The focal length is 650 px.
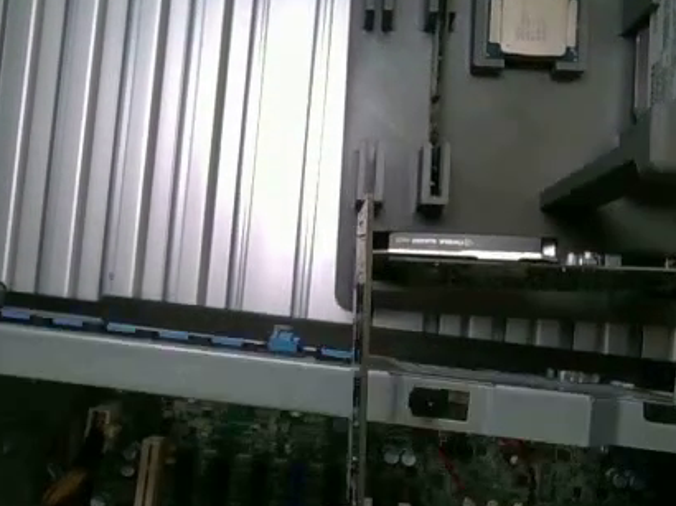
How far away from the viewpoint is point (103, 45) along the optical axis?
0.405 m

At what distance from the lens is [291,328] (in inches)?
14.66

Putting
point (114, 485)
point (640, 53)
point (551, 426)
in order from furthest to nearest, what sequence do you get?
point (640, 53), point (114, 485), point (551, 426)

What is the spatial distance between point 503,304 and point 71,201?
268mm

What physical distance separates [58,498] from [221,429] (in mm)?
97

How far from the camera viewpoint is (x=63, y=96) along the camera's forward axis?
1.314ft

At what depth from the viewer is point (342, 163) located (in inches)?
15.40

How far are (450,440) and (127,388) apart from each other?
206mm

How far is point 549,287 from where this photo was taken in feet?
1.163

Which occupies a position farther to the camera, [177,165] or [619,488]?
[177,165]

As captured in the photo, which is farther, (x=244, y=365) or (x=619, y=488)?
(x=619, y=488)

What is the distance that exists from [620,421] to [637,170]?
0.100m

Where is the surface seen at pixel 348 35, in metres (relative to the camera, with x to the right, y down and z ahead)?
(0.006, -0.132, 0.403)

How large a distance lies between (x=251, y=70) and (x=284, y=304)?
147mm

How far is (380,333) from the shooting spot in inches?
14.71

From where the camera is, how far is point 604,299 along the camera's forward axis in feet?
1.267

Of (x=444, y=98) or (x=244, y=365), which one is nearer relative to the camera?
(x=244, y=365)

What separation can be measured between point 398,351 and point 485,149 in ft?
0.429

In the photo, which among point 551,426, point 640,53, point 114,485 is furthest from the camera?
point 640,53

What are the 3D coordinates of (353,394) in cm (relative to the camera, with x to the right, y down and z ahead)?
(0.5, 4.6, 20.8)

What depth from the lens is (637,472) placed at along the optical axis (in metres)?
0.357

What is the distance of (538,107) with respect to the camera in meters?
0.394

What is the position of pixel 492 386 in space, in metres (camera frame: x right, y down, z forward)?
(0.051, 0.044, 0.216)
